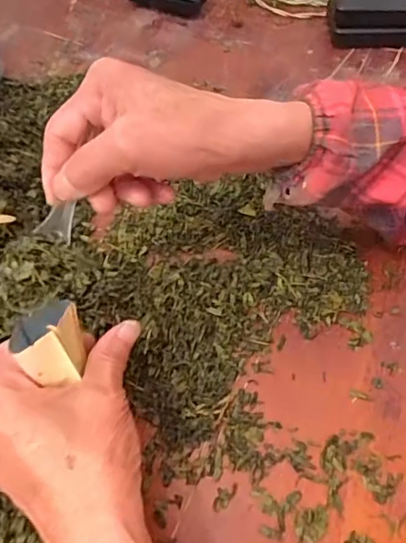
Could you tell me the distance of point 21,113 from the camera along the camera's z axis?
482 millimetres

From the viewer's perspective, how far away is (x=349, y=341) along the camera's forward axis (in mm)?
383

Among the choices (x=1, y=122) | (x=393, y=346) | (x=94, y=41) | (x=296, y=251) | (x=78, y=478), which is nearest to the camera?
(x=78, y=478)

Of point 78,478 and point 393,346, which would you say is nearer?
point 78,478

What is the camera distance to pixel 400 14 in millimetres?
508

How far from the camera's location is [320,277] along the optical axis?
40.5 cm

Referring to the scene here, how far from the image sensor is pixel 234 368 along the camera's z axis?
378mm

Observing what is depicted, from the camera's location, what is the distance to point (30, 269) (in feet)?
0.954

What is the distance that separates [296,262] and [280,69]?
0.864 ft

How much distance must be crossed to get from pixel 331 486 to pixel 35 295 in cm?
22.1

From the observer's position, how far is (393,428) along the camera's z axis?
1.149 feet

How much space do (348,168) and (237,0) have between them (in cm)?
43.1

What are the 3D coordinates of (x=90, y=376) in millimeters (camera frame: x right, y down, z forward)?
(-65, 60, 314)

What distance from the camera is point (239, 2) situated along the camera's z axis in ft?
2.010

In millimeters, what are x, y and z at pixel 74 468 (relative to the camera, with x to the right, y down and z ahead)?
(-63, 98, 275)

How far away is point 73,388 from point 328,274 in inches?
8.32

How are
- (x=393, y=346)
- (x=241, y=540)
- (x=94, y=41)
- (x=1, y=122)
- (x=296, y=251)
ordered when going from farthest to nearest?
(x=94, y=41) → (x=1, y=122) → (x=296, y=251) → (x=393, y=346) → (x=241, y=540)

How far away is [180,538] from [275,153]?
242 mm

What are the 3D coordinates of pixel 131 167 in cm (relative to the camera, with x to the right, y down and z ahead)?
(-3.7, -5.6, 27.1)

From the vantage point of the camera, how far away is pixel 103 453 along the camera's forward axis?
0.282 m

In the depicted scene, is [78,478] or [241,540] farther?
[241,540]

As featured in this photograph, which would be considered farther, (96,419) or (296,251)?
(296,251)

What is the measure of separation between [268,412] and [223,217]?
16.6 centimetres
